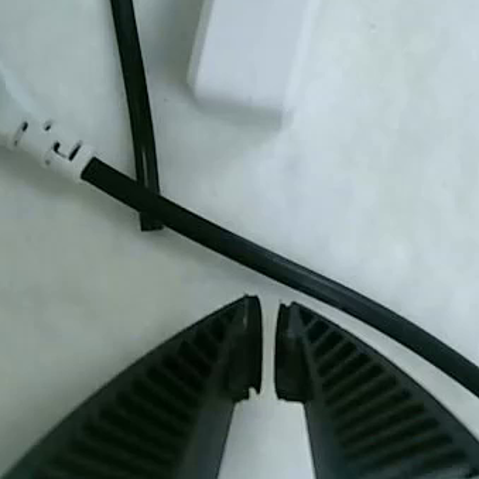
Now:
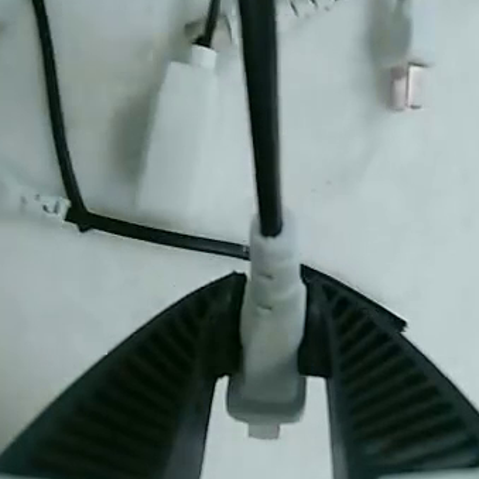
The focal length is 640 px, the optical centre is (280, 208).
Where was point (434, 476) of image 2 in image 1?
on the gripper
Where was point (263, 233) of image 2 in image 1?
moved
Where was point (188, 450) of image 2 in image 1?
on the gripper
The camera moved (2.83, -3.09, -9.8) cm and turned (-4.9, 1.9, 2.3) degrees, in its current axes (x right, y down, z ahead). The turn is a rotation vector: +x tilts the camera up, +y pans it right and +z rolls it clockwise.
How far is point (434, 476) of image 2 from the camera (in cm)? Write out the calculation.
Same point in image 1: it moves with the camera, so can't triangulate
Estimated depth ~ 8.0 cm
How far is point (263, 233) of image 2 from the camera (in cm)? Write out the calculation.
Same point in image 1: it moved, so can't triangulate
Estimated depth ~ 11.2 cm
